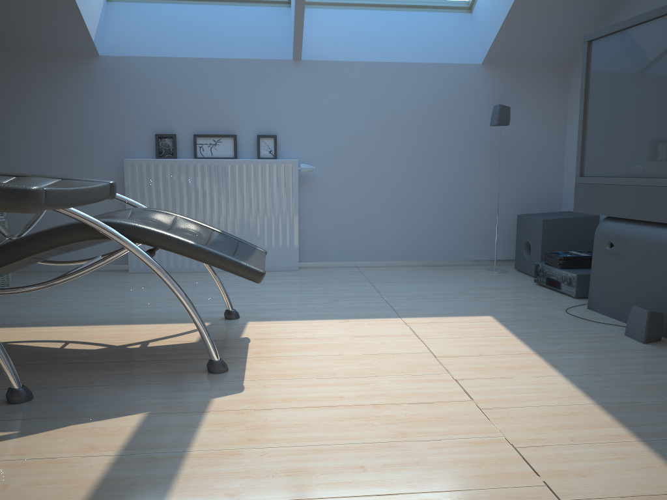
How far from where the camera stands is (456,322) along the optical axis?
2774 millimetres

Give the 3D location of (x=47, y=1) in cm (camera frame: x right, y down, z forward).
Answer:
(-173, -150, 350)

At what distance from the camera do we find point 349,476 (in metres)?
1.38

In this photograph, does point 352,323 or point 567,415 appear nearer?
point 567,415

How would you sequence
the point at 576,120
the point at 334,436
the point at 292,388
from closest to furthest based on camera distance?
the point at 334,436 → the point at 292,388 → the point at 576,120

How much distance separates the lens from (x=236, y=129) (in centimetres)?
414

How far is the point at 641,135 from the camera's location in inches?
107

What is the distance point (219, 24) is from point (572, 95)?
8.68 feet

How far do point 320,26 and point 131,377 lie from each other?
3119 millimetres

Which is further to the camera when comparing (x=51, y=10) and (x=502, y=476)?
(x=51, y=10)

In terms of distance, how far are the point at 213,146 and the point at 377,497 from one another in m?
3.22

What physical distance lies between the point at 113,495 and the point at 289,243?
9.63 feet

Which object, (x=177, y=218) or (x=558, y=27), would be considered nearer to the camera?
(x=177, y=218)

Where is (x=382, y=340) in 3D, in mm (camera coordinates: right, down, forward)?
(209, 388, 2482)

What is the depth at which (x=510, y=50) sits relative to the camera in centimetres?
413

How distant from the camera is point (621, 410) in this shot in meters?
1.76

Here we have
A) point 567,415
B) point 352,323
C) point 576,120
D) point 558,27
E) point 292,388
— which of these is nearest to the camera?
point 567,415

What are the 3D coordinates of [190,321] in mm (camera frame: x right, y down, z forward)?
(-690, 344, 2786)

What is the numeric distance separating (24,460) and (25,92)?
326 centimetres

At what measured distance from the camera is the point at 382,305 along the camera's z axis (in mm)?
3118

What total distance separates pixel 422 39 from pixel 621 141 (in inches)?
76.1

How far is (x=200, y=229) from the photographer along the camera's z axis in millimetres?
2576

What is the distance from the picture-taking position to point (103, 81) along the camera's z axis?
4.00 m
